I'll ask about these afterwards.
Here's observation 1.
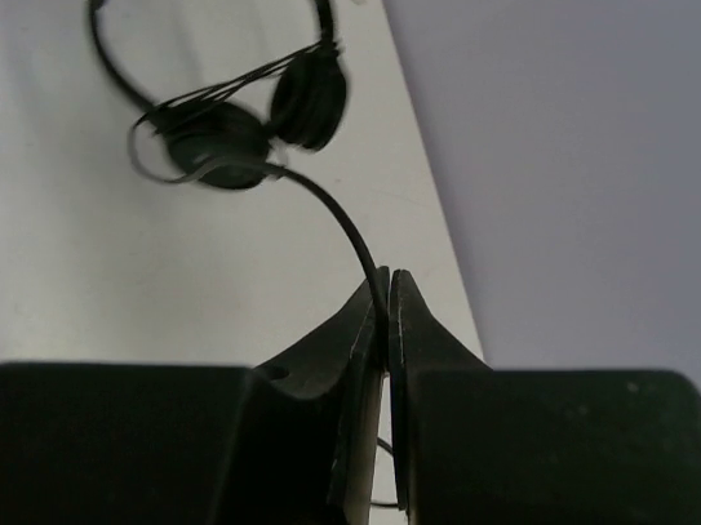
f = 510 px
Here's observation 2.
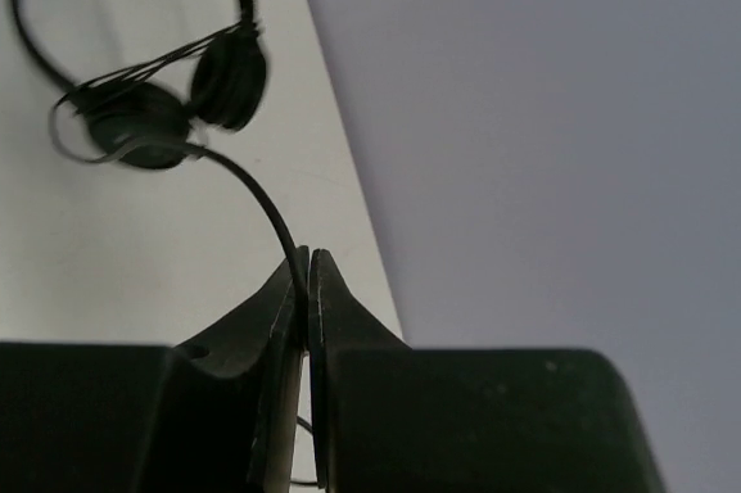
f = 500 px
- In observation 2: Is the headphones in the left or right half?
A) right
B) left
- B)
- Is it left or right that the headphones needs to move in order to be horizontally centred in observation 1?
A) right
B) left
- A)
